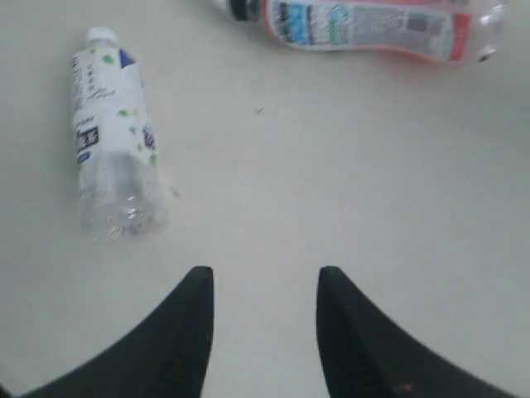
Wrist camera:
The lateral move that lines the hand up with the red-pink bottle @ (x=373, y=25) is 3.3in right.
To bring the tool in line with the lone bottle @ (x=112, y=133), nudge it left.
The approach depth from the fingertips to the red-pink bottle @ (x=373, y=25) is about 8.8in.
From the lens, the lone bottle @ (x=112, y=133) is about 12.9in away.
